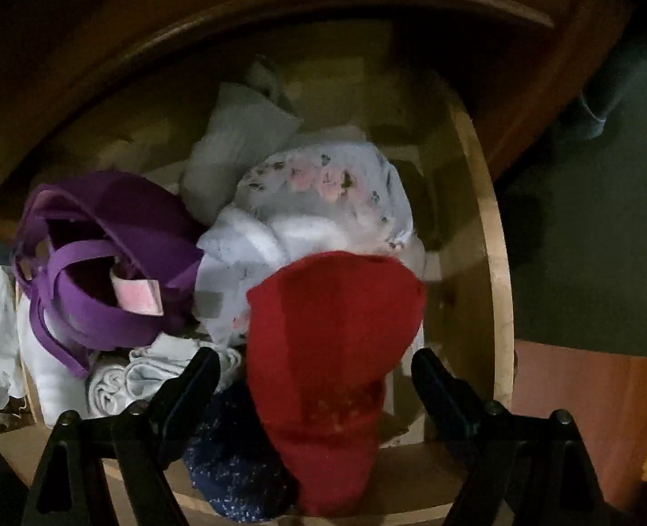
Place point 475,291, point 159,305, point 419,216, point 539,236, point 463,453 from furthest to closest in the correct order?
point 539,236 > point 419,216 > point 475,291 > point 159,305 > point 463,453

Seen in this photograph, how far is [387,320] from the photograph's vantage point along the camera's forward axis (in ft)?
0.30

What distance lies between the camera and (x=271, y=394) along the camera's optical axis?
0.302ft

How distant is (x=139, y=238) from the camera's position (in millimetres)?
97

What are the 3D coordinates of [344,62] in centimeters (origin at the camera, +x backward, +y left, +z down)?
(-16.7, -1.7, -15.0)

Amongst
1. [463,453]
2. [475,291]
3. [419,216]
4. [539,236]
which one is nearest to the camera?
[463,453]

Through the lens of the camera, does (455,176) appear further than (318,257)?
Yes

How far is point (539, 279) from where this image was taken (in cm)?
23.6

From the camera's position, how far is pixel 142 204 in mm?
106

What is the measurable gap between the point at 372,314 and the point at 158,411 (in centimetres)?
7.5

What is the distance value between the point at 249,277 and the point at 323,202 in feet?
0.14

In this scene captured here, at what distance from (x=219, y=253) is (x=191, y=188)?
0.123 ft

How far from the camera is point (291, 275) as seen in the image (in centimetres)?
9.2

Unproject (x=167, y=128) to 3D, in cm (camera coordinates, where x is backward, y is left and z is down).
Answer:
(-20.2, 14.1, -12.4)

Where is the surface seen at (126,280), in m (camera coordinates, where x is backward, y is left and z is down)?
(-0.090, 0.078, 0.006)

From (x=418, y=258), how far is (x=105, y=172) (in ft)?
0.55

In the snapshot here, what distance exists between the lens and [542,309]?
0.754 feet

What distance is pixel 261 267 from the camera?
0.11 meters

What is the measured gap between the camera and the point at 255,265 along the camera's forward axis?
0.11 metres

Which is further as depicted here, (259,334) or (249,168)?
(249,168)

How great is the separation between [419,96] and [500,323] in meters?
0.13

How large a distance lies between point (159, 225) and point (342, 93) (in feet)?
0.54

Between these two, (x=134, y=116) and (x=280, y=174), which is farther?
(x=134, y=116)
